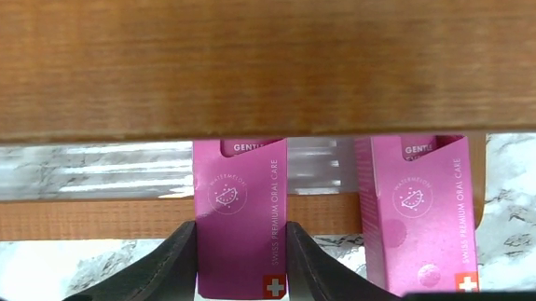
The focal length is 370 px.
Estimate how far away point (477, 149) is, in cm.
15.3
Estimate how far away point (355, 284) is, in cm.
8.3
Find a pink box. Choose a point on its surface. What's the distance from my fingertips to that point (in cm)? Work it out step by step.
Where the fingertips would meet: at (242, 232), depth ≈ 14.9 cm
Pink box: at (417, 207), depth ≈ 14.1 cm
Ahead = object depth - fingertip depth = 14.1 - 14.9 = -0.8 cm
Right of the fingertips ≈ 6.8 cm
Down from the fingertips ≈ -1.1 cm
Straight-line distance = √(ahead² + right² + down²) = √((-0.8)² + 6.8² + (-1.1)²) = 6.9 cm
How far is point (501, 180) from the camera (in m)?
0.195
